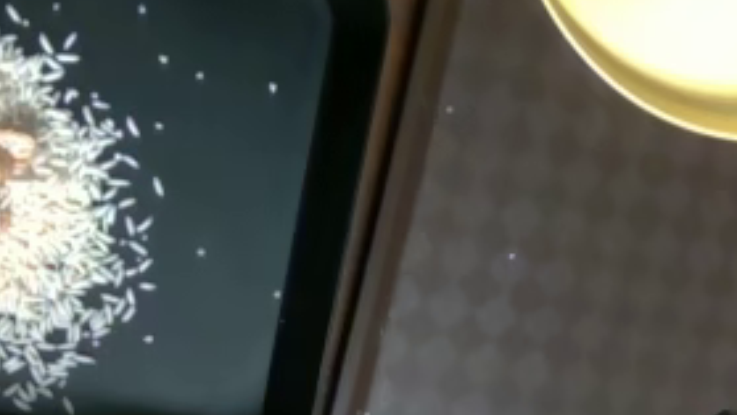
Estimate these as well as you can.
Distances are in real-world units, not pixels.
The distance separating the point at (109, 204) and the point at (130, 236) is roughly 1.2 centimeters.
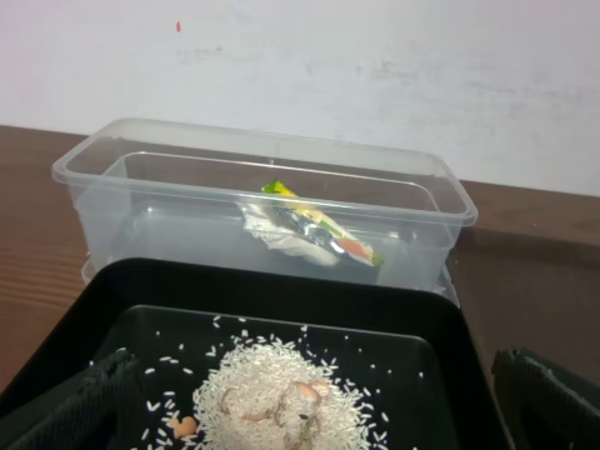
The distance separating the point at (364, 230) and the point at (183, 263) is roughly 14.1 centimeters.
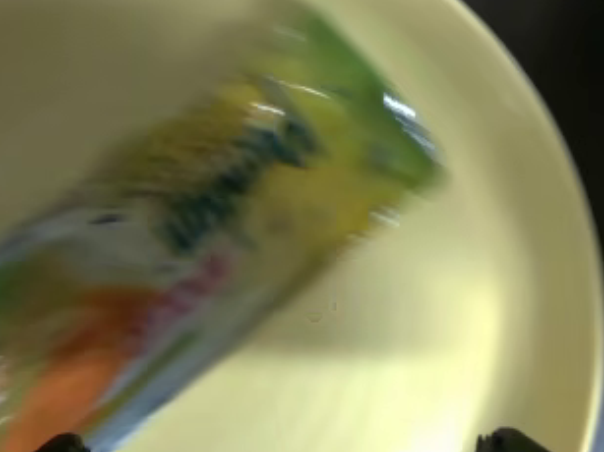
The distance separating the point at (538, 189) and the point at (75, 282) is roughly 9.9 centimeters.
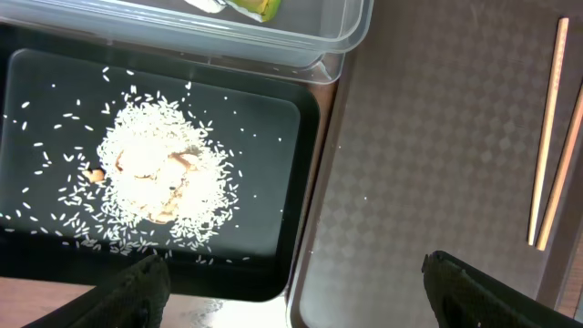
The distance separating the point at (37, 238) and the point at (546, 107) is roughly 51.2 centimeters.
